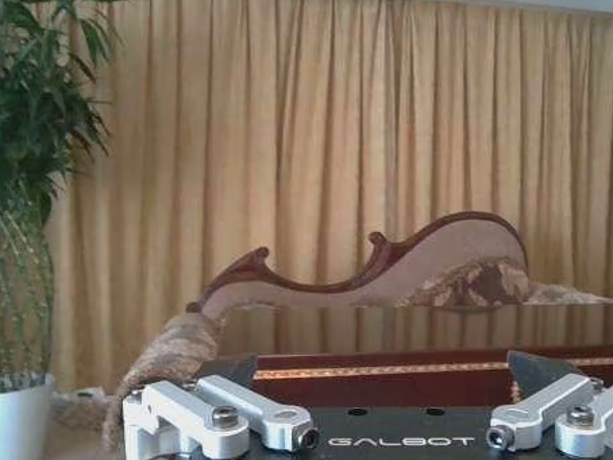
### i need the depth for point x=567, y=244
Tell me briefly.
The scene depth at point x=567, y=244 is 322 centimeters.

### In this image, is point x=578, y=193 over 100 centimeters away from the camera?
yes

### Checking: how far is point x=241, y=80 from my camera right now? Answer in a sentence.
Relative to the camera, point x=241, y=80 sits at a depth of 305 centimeters.

### From the camera, how far is point x=442, y=242? Answer in a sentence.
Relative to the camera, point x=442, y=242 sits at a depth of 261 centimeters.

### Order point x=56, y=57 and point x=323, y=239 by distance to the camera: which is closest? Answer in a sentence.
When point x=56, y=57 and point x=323, y=239 are compared by distance to the camera, the closer is point x=56, y=57.

### What distance separates point x=50, y=186 from the camera? Tell me briefly.
Point x=50, y=186 lies at roughly 231 centimeters from the camera.

### If I drew a straight line from point x=567, y=244 to point x=50, y=186, how long would it be? Tell me briefly.
From point x=567, y=244 to point x=50, y=186 it is 287 centimeters.

